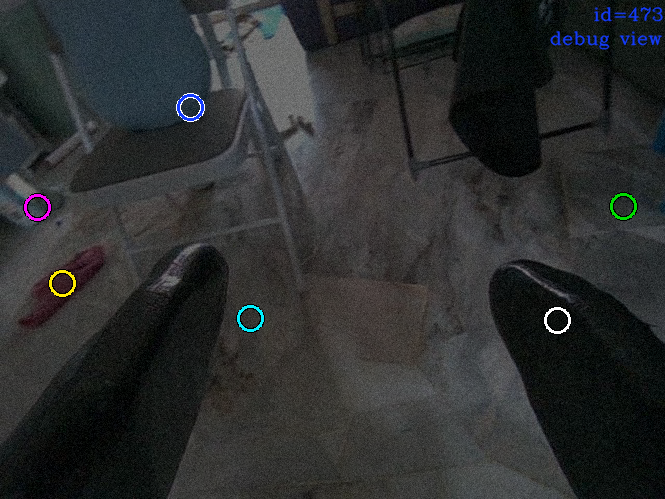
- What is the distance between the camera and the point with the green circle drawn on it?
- From the lens, the point with the green circle drawn on it is about 96 cm away.
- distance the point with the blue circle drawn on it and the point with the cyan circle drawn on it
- Taking depth into account, the point with the blue circle drawn on it and the point with the cyan circle drawn on it are 49 cm apart.
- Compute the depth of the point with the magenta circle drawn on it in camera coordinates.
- The distance from the camera to the point with the magenta circle drawn on it is 152 cm.
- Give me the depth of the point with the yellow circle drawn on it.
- Seen from the camera, the point with the yellow circle drawn on it lies at a depth of 123 cm.
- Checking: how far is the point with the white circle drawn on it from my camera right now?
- From the look of it, the point with the white circle drawn on it is 8 cm from the camera.
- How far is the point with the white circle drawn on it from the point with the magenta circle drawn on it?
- As the crow flies, the point with the white circle drawn on it to the point with the magenta circle drawn on it is 184 cm.
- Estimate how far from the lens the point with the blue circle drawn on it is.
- Relative to the camera, the point with the blue circle drawn on it sits at a depth of 90 cm.
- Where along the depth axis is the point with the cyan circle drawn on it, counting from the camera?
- The camera sees the point with the cyan circle drawn on it at a depth of 100 cm.
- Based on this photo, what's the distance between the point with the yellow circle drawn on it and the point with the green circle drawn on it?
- The direct distance between the point with the yellow circle drawn on it and the point with the green circle drawn on it works out to 150 cm.
